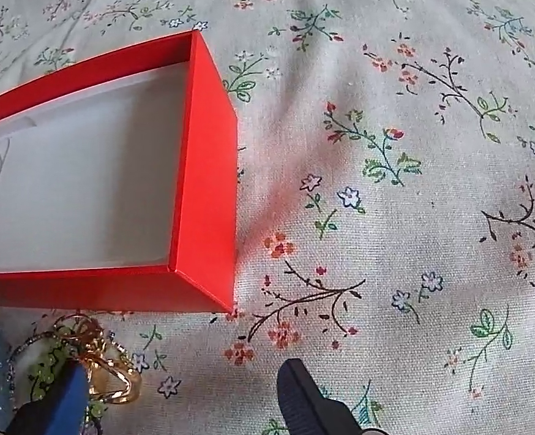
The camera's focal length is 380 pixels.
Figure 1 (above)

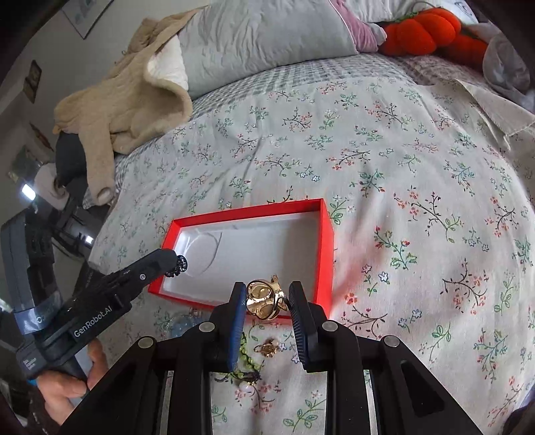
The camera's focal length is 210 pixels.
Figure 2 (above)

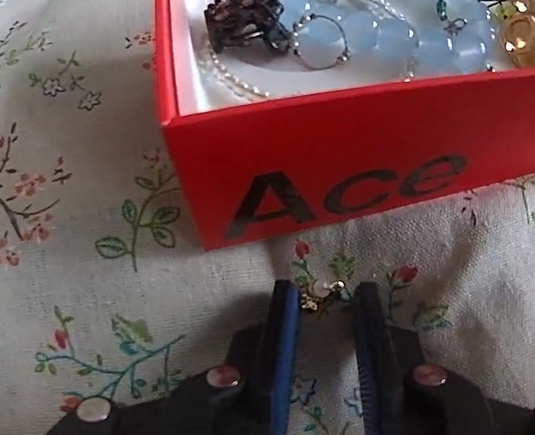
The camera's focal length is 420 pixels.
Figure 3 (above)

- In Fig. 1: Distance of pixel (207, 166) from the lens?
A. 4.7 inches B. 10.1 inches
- A.
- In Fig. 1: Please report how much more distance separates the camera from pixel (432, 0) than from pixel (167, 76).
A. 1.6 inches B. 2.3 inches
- B.
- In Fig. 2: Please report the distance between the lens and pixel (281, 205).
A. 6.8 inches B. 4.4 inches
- A.
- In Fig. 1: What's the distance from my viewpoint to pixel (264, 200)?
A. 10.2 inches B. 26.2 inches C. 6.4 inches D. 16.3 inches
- C.
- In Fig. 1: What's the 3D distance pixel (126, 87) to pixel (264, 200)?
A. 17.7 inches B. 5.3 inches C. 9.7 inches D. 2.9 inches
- D.
